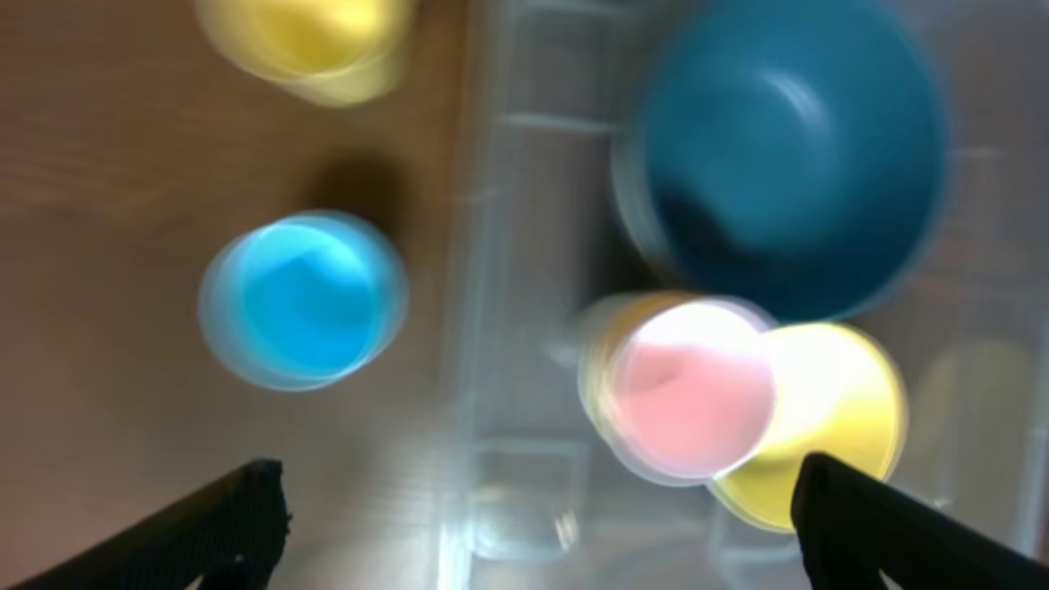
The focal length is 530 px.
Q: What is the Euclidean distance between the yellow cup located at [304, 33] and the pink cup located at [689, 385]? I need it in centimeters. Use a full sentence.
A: The straight-line distance between the yellow cup located at [304, 33] and the pink cup located at [689, 385] is 24.8 cm.
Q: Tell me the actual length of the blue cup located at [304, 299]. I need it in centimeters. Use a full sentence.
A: In the real world, the longest dimension of the blue cup located at [304, 299] is about 12.6 cm.
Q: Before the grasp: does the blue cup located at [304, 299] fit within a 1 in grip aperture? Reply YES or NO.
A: NO
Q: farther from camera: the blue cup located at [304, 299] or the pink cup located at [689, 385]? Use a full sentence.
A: Of the blue cup located at [304, 299] and the pink cup located at [689, 385], the more remote from the camera is the blue cup.
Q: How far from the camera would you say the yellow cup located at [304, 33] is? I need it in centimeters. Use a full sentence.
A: The yellow cup located at [304, 33] is at a depth of 26.1 cm.
